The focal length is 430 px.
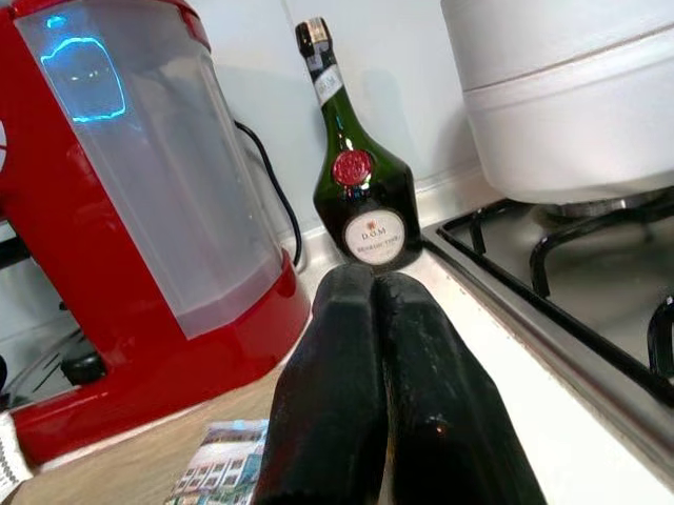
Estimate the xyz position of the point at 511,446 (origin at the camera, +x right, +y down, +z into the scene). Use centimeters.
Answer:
(2.5, 2.8, 5.9)

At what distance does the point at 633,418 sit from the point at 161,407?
0.293 meters

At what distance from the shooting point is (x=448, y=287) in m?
0.360

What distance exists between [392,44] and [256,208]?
10.23 inches

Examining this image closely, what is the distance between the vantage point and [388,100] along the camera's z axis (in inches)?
19.15

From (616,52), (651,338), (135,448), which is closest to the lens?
(651,338)

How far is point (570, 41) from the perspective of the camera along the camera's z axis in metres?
0.254

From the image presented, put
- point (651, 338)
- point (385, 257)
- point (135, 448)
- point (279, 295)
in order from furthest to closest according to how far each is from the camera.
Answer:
point (385, 257) > point (279, 295) > point (135, 448) > point (651, 338)

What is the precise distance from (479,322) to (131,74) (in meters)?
0.283

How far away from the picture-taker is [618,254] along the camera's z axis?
0.950 ft

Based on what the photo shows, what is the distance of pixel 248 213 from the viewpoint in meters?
0.335

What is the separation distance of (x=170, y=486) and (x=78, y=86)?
0.241 m

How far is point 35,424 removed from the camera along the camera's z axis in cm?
30.8

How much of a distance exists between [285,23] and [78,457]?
442 millimetres

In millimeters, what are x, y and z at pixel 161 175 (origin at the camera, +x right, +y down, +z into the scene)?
(-114, -47, 278)

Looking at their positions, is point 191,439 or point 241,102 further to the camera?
point 241,102

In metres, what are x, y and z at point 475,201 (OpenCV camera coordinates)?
(0.172, -0.055, 0.518)

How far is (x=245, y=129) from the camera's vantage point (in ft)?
1.525

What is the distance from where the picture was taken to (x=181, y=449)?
0.270 m

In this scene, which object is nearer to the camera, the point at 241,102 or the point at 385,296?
the point at 385,296

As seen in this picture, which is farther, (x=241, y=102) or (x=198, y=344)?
(x=241, y=102)

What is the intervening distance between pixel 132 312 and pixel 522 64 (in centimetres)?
31.4

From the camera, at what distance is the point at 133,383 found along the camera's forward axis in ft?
1.011
